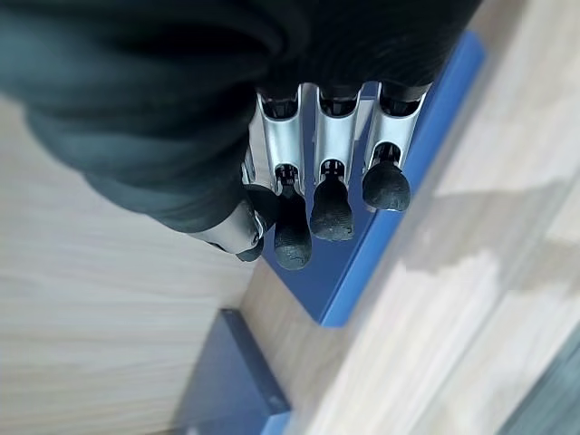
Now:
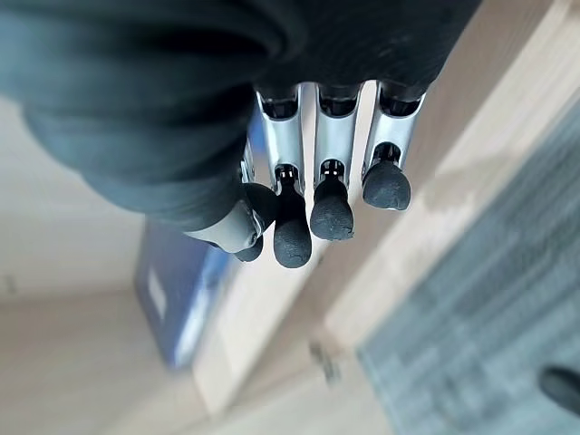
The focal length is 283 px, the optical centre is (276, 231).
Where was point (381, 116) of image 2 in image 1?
on the gripper
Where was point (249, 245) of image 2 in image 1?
on the gripper
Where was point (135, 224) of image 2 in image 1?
[186, 351]
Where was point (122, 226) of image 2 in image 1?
[174, 353]
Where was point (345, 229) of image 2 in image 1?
on the gripper
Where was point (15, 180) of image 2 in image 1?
[89, 309]
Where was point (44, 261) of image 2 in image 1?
[89, 391]
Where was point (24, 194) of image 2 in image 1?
[92, 321]
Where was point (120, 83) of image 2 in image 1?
on the gripper
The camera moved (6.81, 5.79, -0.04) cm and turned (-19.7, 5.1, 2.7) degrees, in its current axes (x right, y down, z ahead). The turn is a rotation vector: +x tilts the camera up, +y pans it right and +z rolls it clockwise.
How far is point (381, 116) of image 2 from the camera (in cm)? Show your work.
In image 1: it moves with the camera, so can't triangulate
Depth by eye ≈ 11.4 cm
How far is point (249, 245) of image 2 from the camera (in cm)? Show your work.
In image 1: it moves with the camera, so can't triangulate
Depth by eye ≈ 10.4 cm
